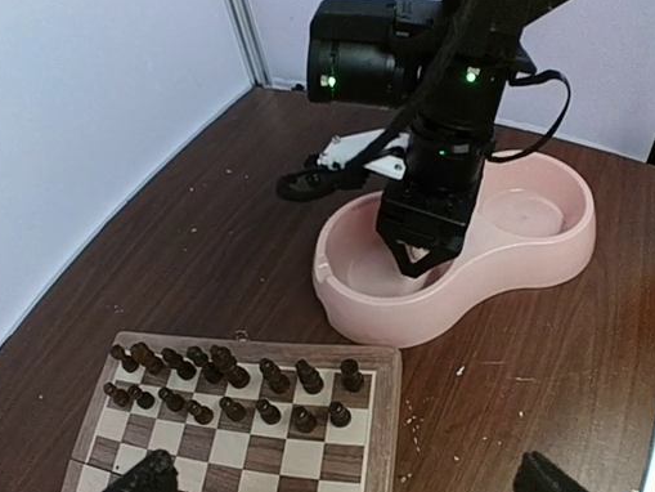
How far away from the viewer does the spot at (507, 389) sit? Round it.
about 0.32 m
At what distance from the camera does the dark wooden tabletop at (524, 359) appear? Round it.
about 0.34 m
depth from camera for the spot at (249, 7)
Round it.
about 0.70 m
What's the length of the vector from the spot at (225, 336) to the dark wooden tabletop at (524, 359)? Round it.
about 0.28 m
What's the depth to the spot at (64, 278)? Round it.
about 0.53 m
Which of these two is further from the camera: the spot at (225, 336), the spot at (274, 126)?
the spot at (274, 126)
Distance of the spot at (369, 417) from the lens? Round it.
about 0.31 m
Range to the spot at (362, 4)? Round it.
about 0.23 m
